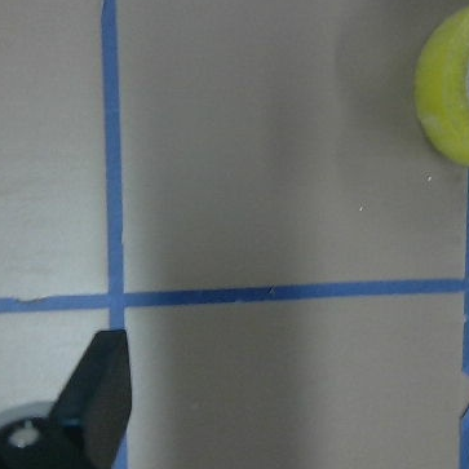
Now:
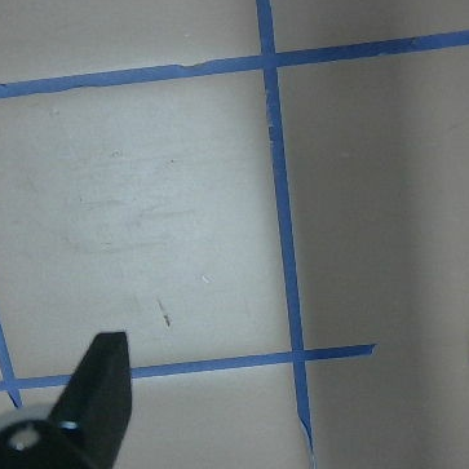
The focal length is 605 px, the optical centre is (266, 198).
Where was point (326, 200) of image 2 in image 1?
[168, 454]
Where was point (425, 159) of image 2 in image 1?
[280, 414]
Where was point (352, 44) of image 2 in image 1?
[205, 288]
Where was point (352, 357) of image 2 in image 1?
out of view
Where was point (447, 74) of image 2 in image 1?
[305, 325]
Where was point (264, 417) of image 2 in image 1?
out of view
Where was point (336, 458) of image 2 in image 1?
out of view
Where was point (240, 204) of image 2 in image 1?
hidden
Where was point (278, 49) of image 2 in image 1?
[125, 287]
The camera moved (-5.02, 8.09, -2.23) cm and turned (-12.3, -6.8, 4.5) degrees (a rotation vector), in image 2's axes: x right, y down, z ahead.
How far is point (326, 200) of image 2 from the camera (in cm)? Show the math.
In image 1: (168, 454)
Lens distortion: small
Corrected for the turn = (168, 454) rotated by (12.3, 6.8, -4.5) degrees = (259, 313)
Disparity in y = 313 - 200 = 113 px
Pixels from centre = 313 - 198 = 115 px
Depth = (focal length * move down - pixels from centre * move ahead) / disparity = (605 * 8.09 - 115 * (-2.23)) / 113 = (4894.45 - (-256.45)) / 113 = 5150.9 / 113 = 45.6 cm
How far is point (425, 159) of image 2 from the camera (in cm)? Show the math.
In image 1: (280, 414)
Lens distortion: small
Corrected for the turn = (280, 414) rotated by (12.3, 6.8, -4.5) degrees = (361, 273)
Disparity in y = 273 - 159 = 114 px
Pixels from centre = 273 - 198 = 75 px
Depth = (focal length * move down - pixels from centre * move ahead) / disparity = (605 * 8.09 - 75 * (-2.23)) / 114 = (4894.45 - (-167.25)) / 114 = 5061.7 / 114 = 44.4 cm
